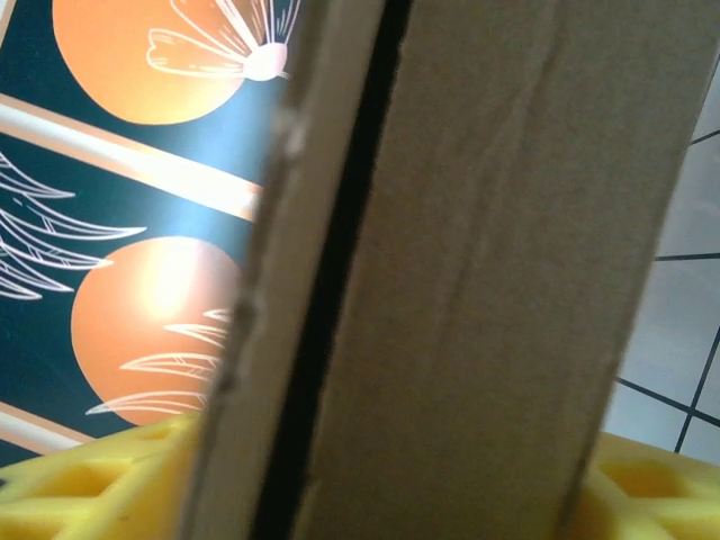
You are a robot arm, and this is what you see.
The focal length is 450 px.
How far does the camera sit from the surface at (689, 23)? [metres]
approx. 0.055 m
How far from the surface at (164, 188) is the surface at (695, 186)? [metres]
approx. 0.501 m
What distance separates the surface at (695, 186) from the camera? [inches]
approx. 13.1 in
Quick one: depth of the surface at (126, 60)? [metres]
approx. 0.478 m
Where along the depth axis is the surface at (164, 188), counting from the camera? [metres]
approx. 0.499 m
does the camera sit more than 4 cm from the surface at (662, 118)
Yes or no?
yes
